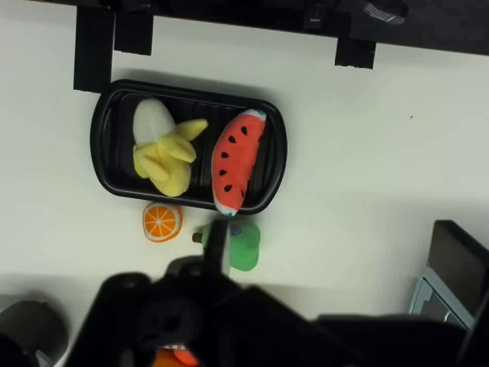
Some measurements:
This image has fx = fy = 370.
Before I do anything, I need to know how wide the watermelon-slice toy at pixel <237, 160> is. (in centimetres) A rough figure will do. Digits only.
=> 5
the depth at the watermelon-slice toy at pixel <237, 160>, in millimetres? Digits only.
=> 466
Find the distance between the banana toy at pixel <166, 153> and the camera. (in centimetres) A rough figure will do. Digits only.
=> 47
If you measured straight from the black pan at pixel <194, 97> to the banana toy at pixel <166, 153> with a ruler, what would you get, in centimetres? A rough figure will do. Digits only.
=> 8
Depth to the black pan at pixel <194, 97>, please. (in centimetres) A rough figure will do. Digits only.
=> 47
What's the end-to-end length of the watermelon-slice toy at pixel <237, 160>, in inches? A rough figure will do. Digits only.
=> 5
